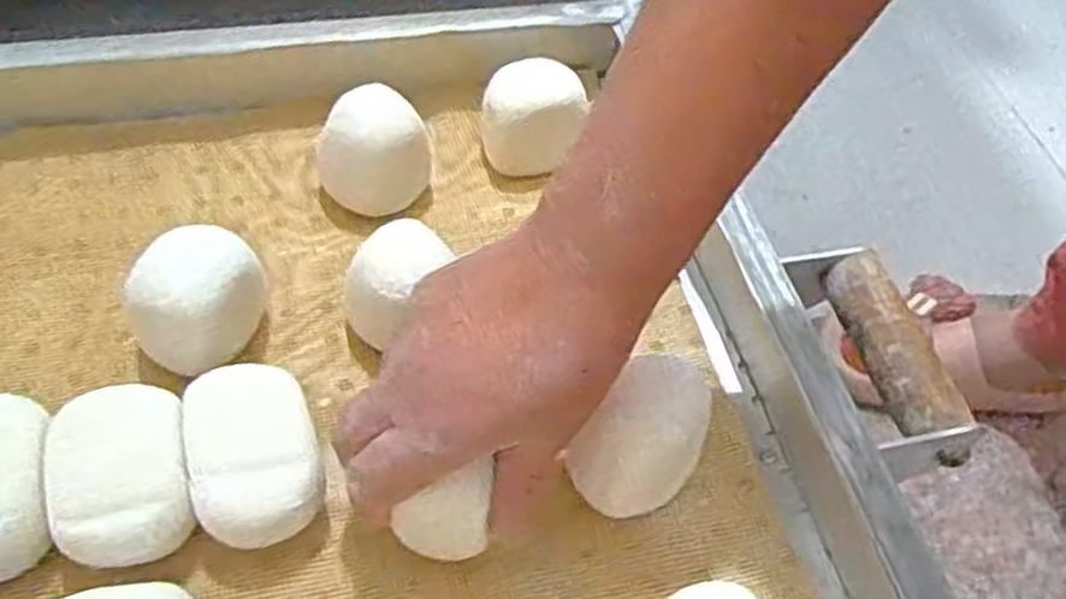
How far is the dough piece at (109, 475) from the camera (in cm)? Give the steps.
Edge pixels: (118, 384), (118, 568)
Actual size: about 7.5 cm
Size in the image = 568 - 384 = 184 px
Focal length: about 910 px
Depth = focal length * actual size / size in the image = 910 * 7.5 / 184 = 37.1 cm
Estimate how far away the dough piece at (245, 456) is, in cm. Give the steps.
Edge pixels: (251, 363), (251, 549)
Actual size: about 7.9 cm
Size in the image = 549 - 363 = 186 px
Depth = focal length * actual size / size in the image = 910 * 7.9 / 186 = 38.7 cm
